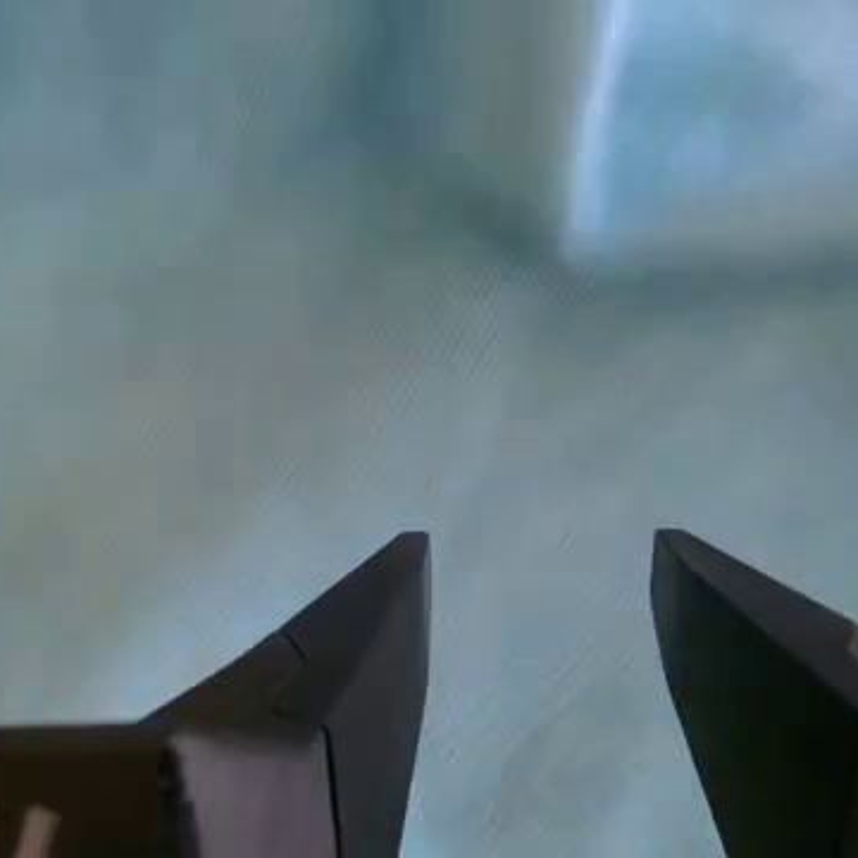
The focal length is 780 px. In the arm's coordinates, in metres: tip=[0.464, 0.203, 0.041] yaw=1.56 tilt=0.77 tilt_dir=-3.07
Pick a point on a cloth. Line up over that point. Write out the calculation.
Cloth: at (253, 284)
Spot straight below the gripper: (543, 618)
Offset right in the picture ≈ -0.065 m
Offset up in the picture ≈ 0.075 m
Picture right, in the arm's axes = (cos(yaw), sin(yaw)) = (cos(1.56), sin(1.56)) = (0.011, 1.000)
Picture up, in the arm's axes = (-sin(yaw), cos(yaw)) = (-1.000, 0.011)
Move = offset right × picture right + offset up × picture up = -0.065 × (0.011, 1.000) + 0.075 × (-1.000, 0.011) = (-0.076, -0.064) m
Target = tip + move = (0.464, 0.203) + (-0.076, -0.064) = (0.388, 0.139) m
Length of the move = √((-0.076)² + (-0.064)²) = 0.099 m
Already lined up (within 0.02 m)? 0.099 ≥ 0.02, so no
